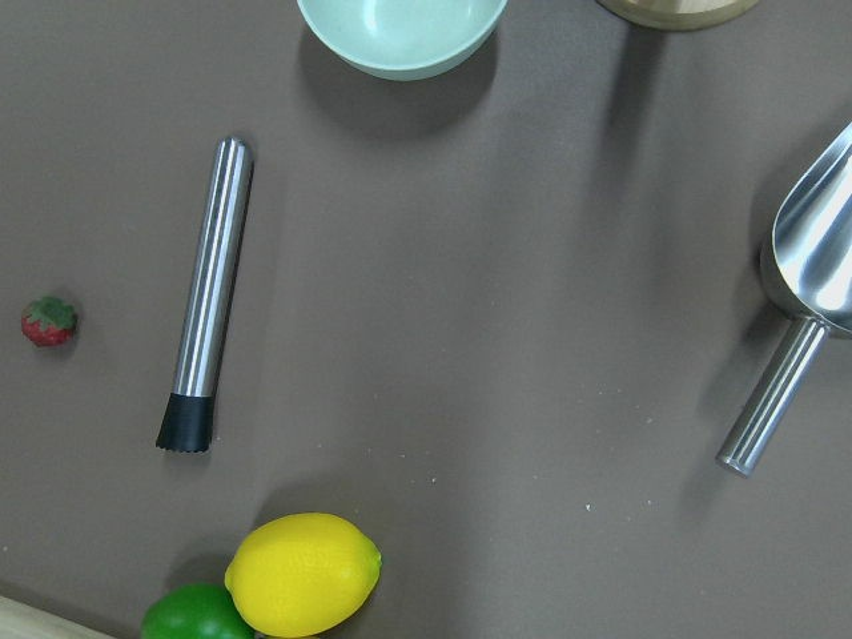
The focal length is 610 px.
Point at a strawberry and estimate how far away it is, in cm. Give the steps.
Position in the image: (48, 320)
Opposite edges: (49, 297), (49, 345)
Span in pixels = 345 - 297 = 48 px
True span: about 3.2 cm
Depth = focal length * true span / span in pixels = 610 * 3.2 / 48 = 40.7 cm
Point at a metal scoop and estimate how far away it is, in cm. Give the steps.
Position in the image: (806, 253)
Opposite edges: (778, 423), (841, 131)
Span in pixels = sqrt((841 - 778)^2 + (423 - 131)^2) = 299 px
True span: about 17.4 cm
Depth = focal length * true span / span in pixels = 610 * 17.4 / 299 = 35.5 cm
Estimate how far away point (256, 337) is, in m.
0.411
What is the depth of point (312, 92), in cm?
41.9
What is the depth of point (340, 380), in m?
0.403
